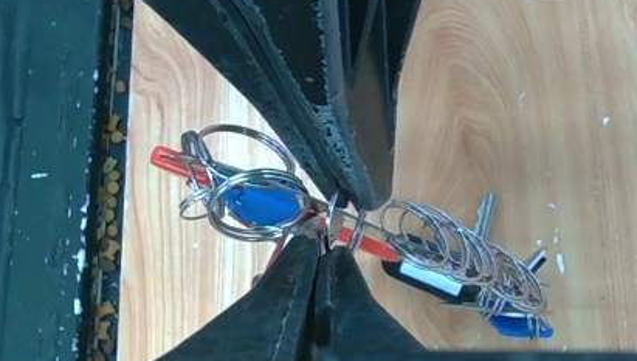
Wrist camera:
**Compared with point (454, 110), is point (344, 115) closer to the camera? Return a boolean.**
true

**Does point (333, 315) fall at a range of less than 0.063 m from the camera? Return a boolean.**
false

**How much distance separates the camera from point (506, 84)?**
0.316 m

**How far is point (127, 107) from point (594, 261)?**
0.244 m

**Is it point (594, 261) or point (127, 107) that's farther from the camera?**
point (127, 107)

